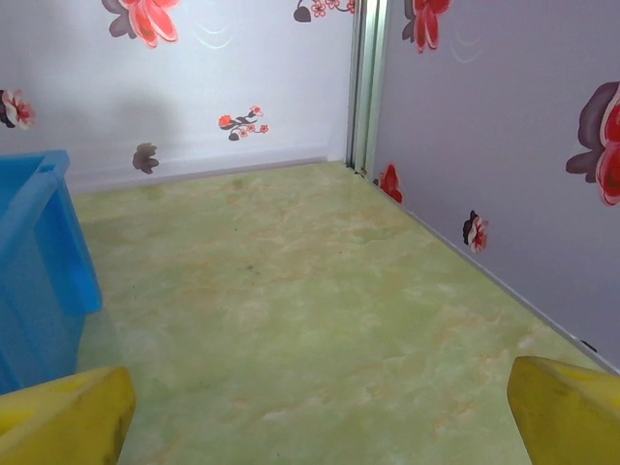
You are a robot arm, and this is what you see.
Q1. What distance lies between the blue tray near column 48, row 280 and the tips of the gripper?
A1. around 0.189 m

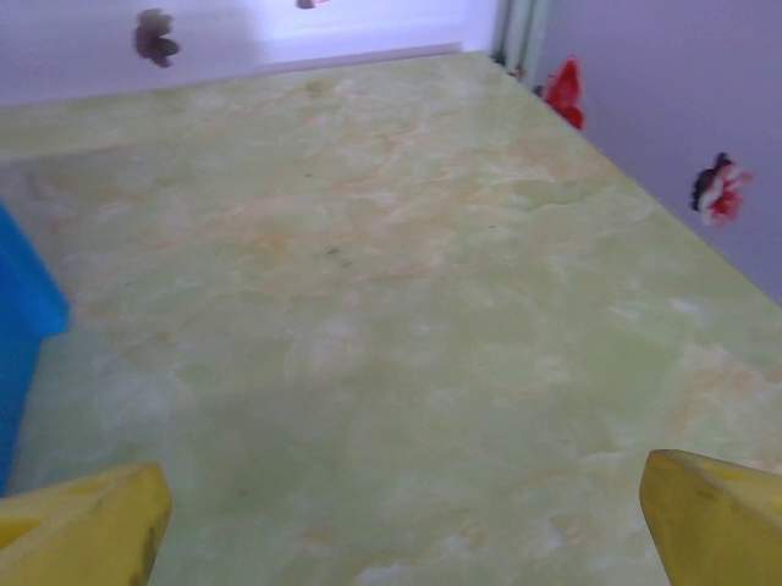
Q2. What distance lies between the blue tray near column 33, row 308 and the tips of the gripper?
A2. around 0.172 m

